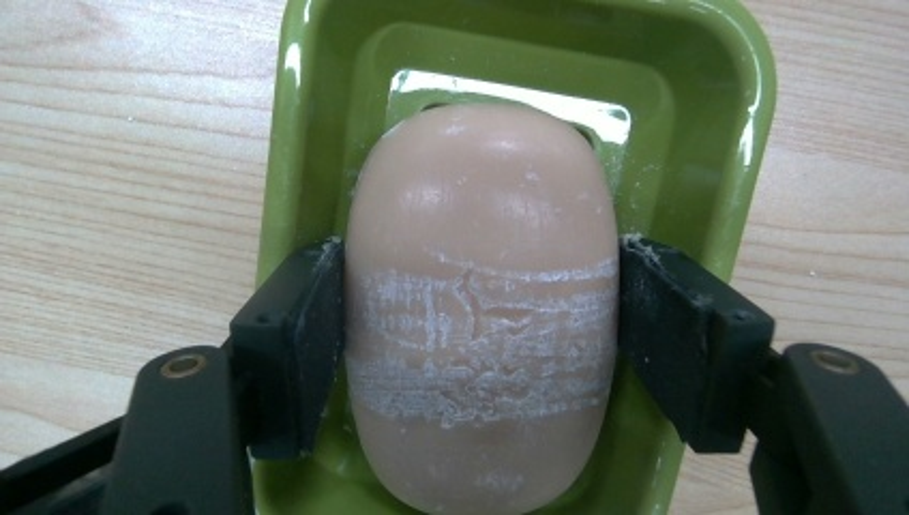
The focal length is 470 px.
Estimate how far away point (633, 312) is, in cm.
8.7
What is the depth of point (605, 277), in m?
0.082
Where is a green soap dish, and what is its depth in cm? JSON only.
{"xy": [648, 69], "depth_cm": 10.1}
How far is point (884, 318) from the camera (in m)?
0.130
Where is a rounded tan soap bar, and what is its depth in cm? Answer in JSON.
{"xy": [481, 280], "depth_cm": 7.6}
